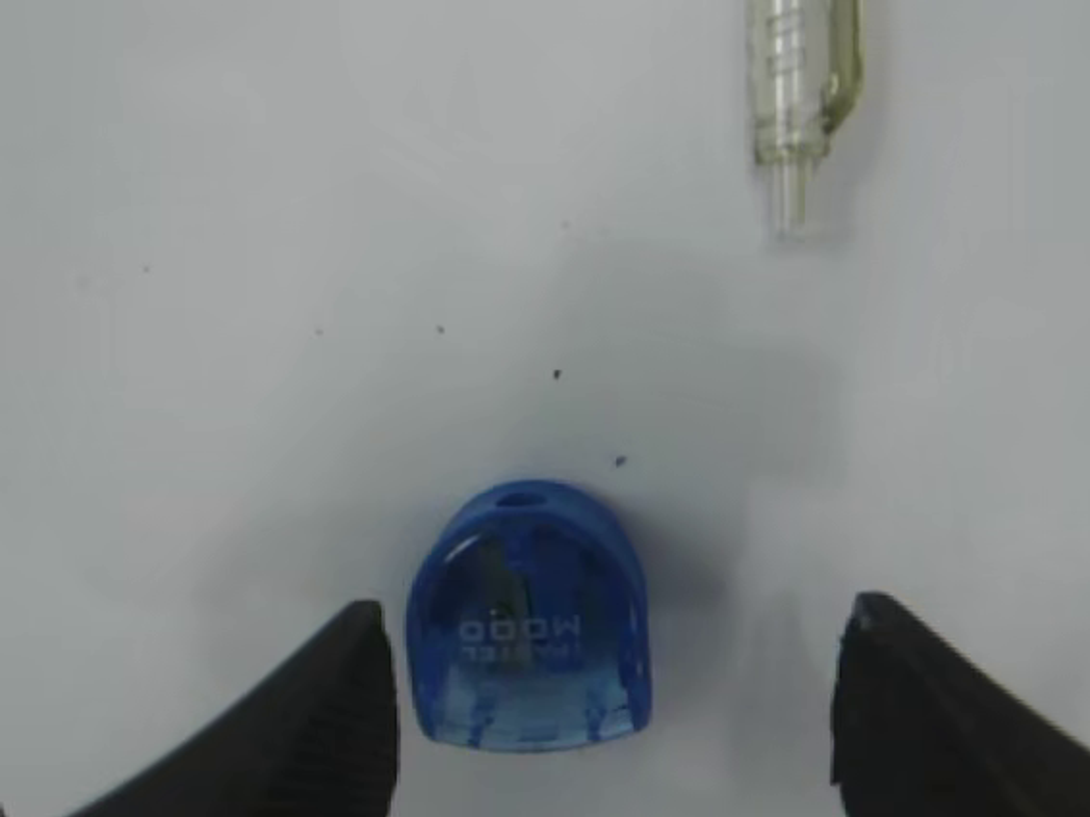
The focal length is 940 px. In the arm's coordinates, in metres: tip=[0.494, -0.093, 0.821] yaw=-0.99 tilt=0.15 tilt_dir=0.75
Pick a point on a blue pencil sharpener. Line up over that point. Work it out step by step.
Blue pencil sharpener: at (534, 625)
Where the gripper would land: (612, 564)
Gap right in the picture ≈ -0.011 m
Gap up in the picture ≈ -0.008 m
Picture right, in the arm's axes = (cos(yaw), sin(yaw)) = (cos(-0.99), sin(-0.99)) = (0.549, -0.836)
Picture up, in the arm's axes = (-sin(yaw), cos(yaw)) = (0.836, 0.549)
Move = gap right × picture right + gap up × picture up = -0.011 × (0.549, -0.836) + (-0.008) × (0.836, 0.549) = (-0.013, 0.005) m
Goal = tip + move = (0.494, -0.093) + (-0.013, 0.005) = (0.481, -0.088) m
Length of the move = √((-0.013)² + 0.005²) = 0.014 m
Lined up before moving (within 0.02 m)? 0.014 < 0.02, so yes
